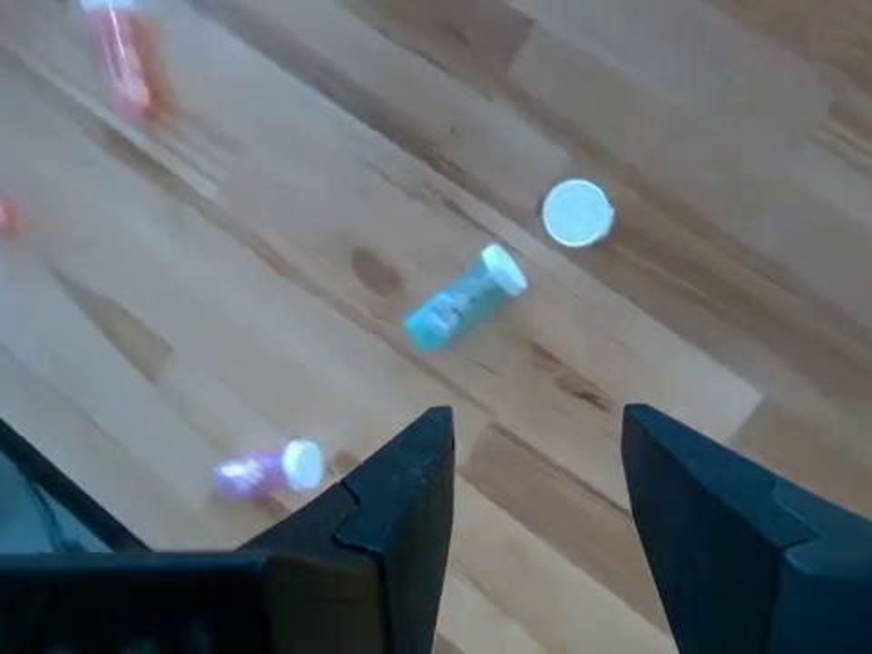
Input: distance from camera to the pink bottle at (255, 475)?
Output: 35.6 cm
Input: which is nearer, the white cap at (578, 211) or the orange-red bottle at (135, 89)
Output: the white cap
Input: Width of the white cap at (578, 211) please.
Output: 2.7 cm
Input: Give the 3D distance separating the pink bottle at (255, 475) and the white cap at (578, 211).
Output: 25.4 cm
